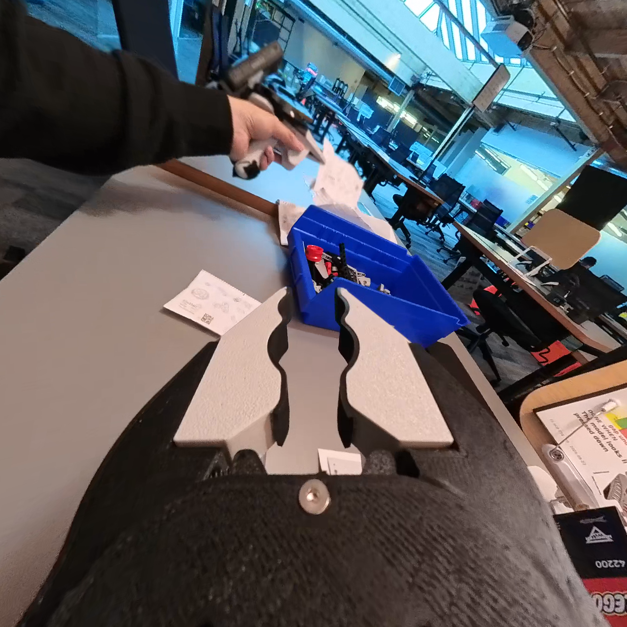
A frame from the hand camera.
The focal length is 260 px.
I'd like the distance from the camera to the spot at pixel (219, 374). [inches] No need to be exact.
Somewhere near 3 inches.
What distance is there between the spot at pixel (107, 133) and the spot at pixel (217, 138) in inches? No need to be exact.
Best guess: 5 inches.
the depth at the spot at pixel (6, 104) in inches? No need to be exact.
Depth: 9 inches.
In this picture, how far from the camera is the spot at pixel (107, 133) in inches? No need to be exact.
The camera is 11 inches from the spot at pixel (107, 133).
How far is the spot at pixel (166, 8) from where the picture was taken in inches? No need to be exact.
Estimated at 36 inches.
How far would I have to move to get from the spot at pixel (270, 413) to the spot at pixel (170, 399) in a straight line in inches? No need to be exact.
I get 1 inch.
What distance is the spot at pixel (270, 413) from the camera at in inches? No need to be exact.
Maybe 3 inches.
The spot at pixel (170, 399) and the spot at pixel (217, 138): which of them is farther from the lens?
The spot at pixel (217, 138), by depth.
